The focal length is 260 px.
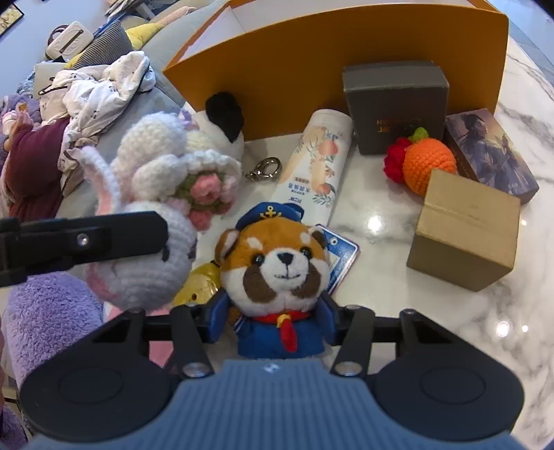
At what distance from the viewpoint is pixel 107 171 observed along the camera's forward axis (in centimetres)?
9.8

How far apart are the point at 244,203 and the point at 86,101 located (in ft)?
2.438

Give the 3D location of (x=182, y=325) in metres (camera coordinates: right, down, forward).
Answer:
(-0.030, 0.031, 0.080)

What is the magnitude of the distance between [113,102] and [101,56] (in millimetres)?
369

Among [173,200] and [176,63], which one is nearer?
[173,200]

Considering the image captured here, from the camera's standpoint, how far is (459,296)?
0.138 m

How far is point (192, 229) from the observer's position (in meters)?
0.124

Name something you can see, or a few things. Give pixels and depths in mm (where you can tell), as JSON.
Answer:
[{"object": "key clasp", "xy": [263, 170], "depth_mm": 245}, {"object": "red panda plush", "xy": [277, 277], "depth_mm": 112}, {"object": "picture box", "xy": [492, 152]}, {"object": "dark grey box", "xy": [395, 104], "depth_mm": 146}, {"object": "tan box", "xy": [464, 228], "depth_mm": 102}, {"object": "white tube", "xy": [315, 163], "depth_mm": 198}]

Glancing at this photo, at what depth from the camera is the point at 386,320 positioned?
0.086 meters

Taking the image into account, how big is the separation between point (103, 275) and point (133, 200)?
0.136 ft

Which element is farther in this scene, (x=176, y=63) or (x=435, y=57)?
(x=176, y=63)

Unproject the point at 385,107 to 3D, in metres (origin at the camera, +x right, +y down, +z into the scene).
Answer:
(0.076, -0.086, 0.150)

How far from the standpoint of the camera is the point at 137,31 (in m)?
0.861

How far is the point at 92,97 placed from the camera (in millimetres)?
570

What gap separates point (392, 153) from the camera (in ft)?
0.543

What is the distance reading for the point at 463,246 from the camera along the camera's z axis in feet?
0.329

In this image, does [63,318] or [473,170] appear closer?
[473,170]

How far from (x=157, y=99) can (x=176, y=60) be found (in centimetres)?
67.3
